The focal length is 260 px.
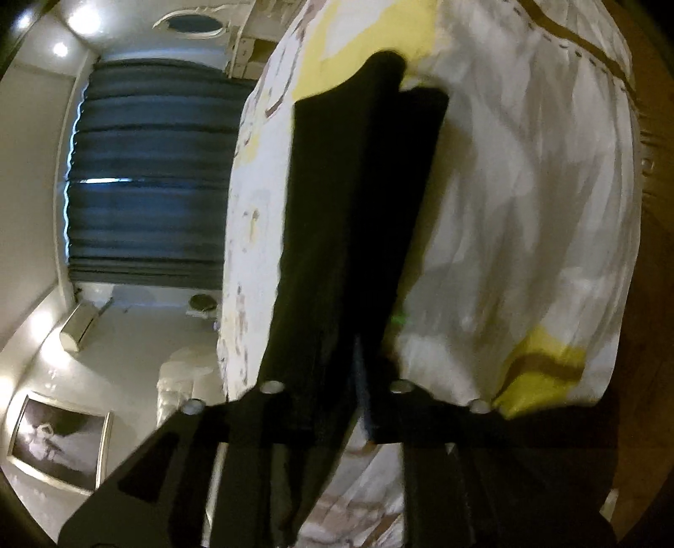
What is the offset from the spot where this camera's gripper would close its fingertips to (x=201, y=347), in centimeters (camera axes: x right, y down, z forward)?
(-120.2, 57.6, 181.4)

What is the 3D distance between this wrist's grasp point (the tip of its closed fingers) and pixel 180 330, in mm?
2939

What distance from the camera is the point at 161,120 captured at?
7.599ft

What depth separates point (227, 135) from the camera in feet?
8.93

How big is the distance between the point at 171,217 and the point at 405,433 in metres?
3.55

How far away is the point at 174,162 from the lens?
2547mm

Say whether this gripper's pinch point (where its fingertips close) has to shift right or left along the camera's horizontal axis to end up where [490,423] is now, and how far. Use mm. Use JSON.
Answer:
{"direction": "right", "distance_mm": 48}

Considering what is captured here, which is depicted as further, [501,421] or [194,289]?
[194,289]

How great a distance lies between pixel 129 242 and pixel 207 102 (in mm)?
2172

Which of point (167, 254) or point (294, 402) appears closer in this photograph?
point (294, 402)

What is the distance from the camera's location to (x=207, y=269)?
3.09 meters

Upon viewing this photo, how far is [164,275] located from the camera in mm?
2881

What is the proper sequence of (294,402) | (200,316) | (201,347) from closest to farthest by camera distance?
(294,402) → (201,347) → (200,316)

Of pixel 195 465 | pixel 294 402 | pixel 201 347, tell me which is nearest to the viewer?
pixel 195 465

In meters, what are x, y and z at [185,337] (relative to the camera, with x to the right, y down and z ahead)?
(-1.625, 0.627, 2.312)

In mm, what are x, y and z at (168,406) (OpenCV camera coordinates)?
(-1209, 909, 1339)

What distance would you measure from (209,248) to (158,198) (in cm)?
102.2

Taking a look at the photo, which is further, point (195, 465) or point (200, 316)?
point (200, 316)

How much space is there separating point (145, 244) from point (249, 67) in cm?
265.4

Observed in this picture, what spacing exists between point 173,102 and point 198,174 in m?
1.26

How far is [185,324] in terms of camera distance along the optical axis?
2.53 metres

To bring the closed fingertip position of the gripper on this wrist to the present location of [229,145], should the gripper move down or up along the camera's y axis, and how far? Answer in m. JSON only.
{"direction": "up", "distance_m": 1.763}

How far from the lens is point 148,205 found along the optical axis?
2550 mm

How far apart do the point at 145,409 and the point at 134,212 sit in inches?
99.24

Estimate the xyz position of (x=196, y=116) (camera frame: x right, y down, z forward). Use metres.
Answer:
(-1.892, -2.166, 2.500)

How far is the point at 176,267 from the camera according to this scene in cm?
292.2

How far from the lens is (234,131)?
8.984 feet
